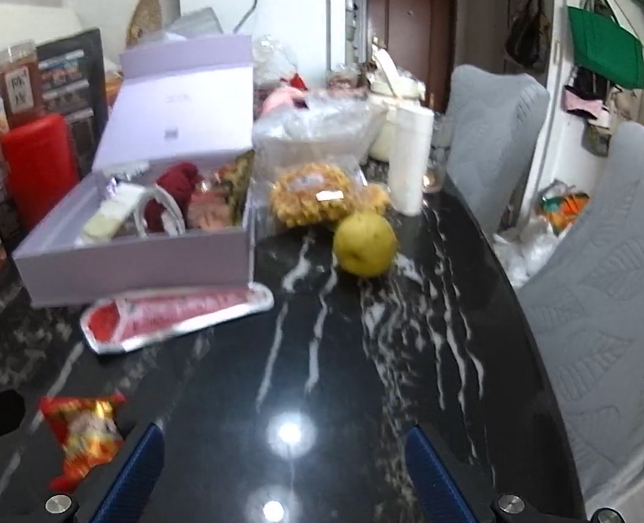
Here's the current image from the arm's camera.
- Which is the more faraway one, the point at x=163, y=110 or the point at x=546, y=227?
= point at x=546, y=227
- the point at x=204, y=445 further from lens than the point at x=512, y=393
= no
- Is the point at x=18, y=152 less than 20 centimetres away from where the picture was taken?
= no
- Distance of the point at x=261, y=508 from the lens (cm)?
= 15.9
